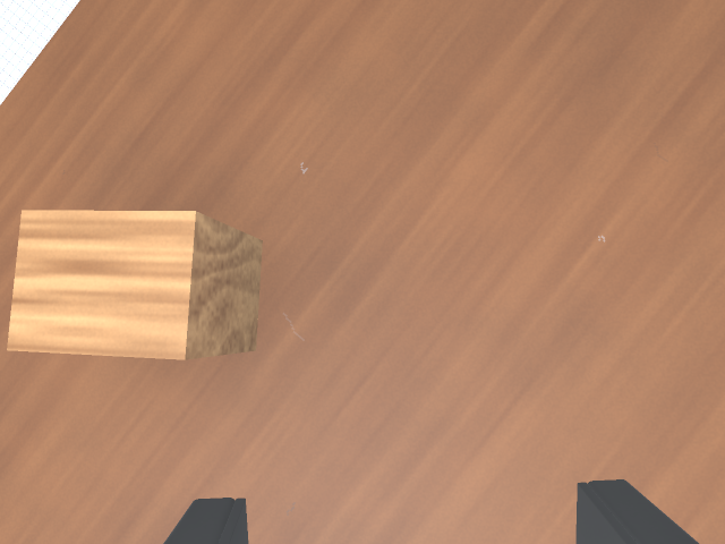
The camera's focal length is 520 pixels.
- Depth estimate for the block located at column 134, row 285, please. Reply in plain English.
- 11.6 cm or so.
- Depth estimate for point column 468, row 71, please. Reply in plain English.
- That's 15.0 cm.
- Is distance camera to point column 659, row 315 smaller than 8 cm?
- no
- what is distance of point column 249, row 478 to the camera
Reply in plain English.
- It's 14.9 cm away.
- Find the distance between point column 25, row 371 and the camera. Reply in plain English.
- 16.5 cm from the camera.
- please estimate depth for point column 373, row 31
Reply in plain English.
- About 15.6 cm.
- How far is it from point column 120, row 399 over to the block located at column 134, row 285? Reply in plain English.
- The distance is about 6.0 cm.
